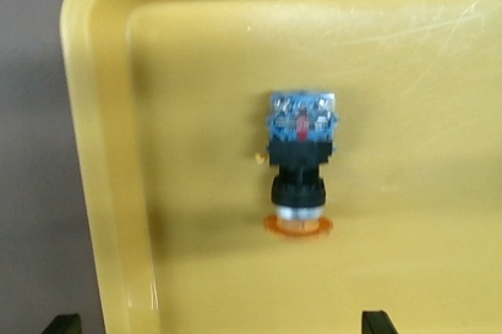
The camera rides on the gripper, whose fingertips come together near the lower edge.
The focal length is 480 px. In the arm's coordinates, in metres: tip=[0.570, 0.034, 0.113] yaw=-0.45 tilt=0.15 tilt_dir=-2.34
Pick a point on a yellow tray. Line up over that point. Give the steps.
Yellow tray: at (453, 43)
Where the gripper would land: (242, 200)
Gap right in the picture ≈ 0.113 m
Gap up in the picture ≈ 0.089 m
Picture right, in the arm's axes = (cos(yaw), sin(yaw)) = (cos(-0.45), sin(-0.45)) = (0.900, -0.435)
Picture up, in the arm's axes = (-sin(yaw), cos(yaw)) = (0.435, 0.900)
Move = gap right * picture right + gap up * picture up = 0.113 * (0.900, -0.435) + 0.089 * (0.435, 0.900) = (0.140, 0.031) m
Target = tip + move = (0.570, 0.034) + (0.140, 0.031) = (0.710, 0.065) m
Length of the move = sqrt(0.140^2 + 0.031^2) = 0.143 m
Lined up before the move (within 0.02 m)? 0.143 >= 0.02, so no
